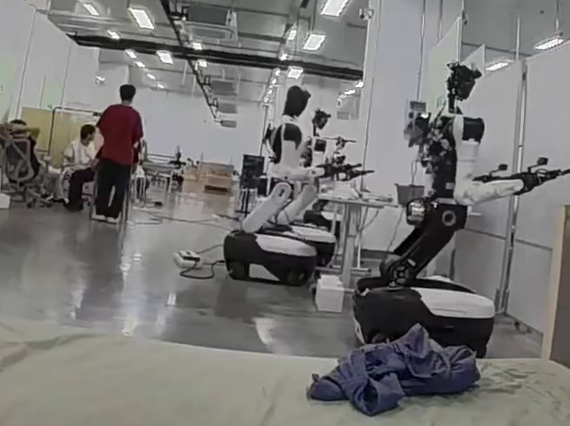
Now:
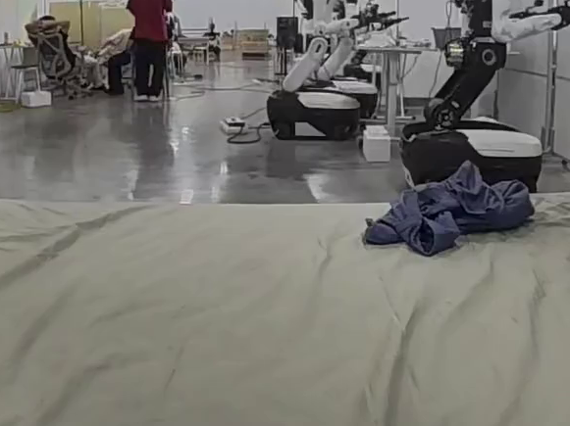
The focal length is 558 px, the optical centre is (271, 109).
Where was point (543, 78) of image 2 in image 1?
[501, 240]
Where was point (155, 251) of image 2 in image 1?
[101, 381]
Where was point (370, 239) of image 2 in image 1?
[314, 394]
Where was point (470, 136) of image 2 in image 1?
[424, 295]
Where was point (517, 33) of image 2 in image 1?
[479, 197]
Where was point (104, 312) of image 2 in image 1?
out of view
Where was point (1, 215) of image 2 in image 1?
out of view
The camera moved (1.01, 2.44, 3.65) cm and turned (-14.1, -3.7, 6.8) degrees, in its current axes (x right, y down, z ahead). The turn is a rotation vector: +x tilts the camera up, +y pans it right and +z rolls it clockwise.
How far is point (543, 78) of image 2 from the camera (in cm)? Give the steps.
In image 1: (501, 240)
Lens distortion: too large to triangulate
Depth by eye ~ 362.5 cm
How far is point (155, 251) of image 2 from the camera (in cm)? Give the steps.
In image 1: (101, 381)
Lens distortion: too large to triangulate
Depth by eye ~ 88.5 cm
